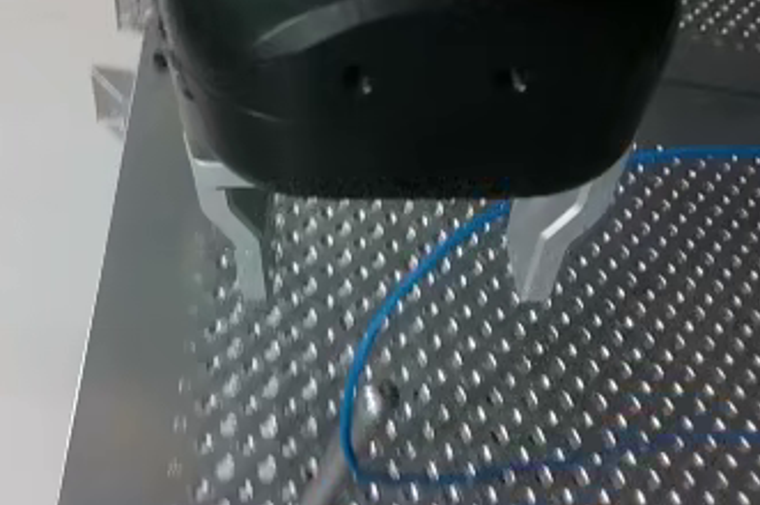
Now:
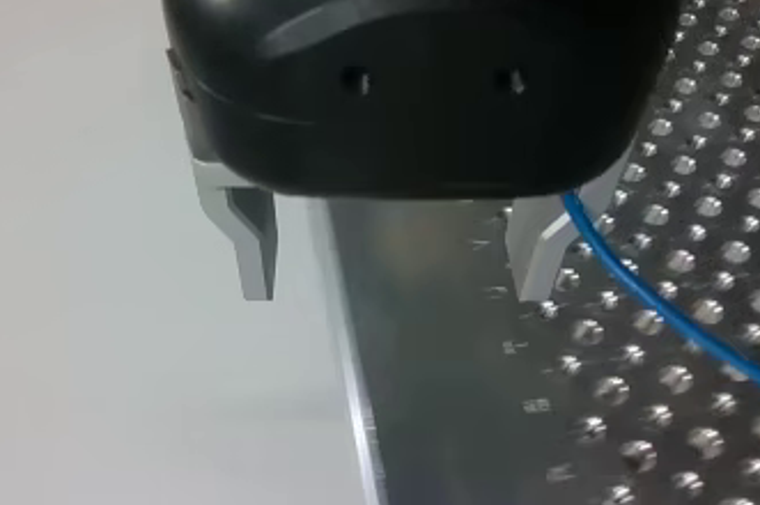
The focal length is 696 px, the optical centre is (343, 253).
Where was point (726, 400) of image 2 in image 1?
[291, 442]
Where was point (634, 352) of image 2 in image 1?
[254, 401]
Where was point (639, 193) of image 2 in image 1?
[308, 300]
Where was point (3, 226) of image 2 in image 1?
out of view
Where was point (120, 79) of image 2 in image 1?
[0, 120]
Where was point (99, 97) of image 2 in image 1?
out of view
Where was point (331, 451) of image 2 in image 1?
[44, 421]
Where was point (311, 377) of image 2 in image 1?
[49, 373]
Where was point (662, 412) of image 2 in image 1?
[251, 440]
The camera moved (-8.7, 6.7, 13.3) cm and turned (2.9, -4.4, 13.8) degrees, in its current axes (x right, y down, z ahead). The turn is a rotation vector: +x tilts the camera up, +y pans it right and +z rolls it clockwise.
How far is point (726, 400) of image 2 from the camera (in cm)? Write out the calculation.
Same point in image 1: (291, 442)
Lens distortion: small
With the camera's turn undone = (291, 442) rotated by (-2.9, 4.4, -13.8) degrees = (395, 481)
Shift in x = 395 - 726 = -331 px
Pixels from centre = 395 - 343 = 52 px
Depth = (focal length * move right - pixels from centre * move ahead) / shift = (696 * (-8.7) - 52 * 13.3) / (-331) = (-6055.2 - 691.6) / (-331) = -6746.8 / (-331) = 20.4 cm
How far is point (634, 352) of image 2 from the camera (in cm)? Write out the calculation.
Same point in image 1: (254, 401)
Lens distortion: small
With the camera's turn undone = (254, 401) rotated by (-2.9, 4.4, -13.8) degrees = (349, 448)
Shift in x = 349 - 634 = -285 px
Pixels from centre = 349 - 343 = 6 px
Depth = (focal length * move right - pixels from centre * move ahead) / shift = (696 * (-8.7) - 6 * 13.3) / (-285) = (-6055.2 - 79.8) / (-285) = -6135 / (-285) = 21.5 cm
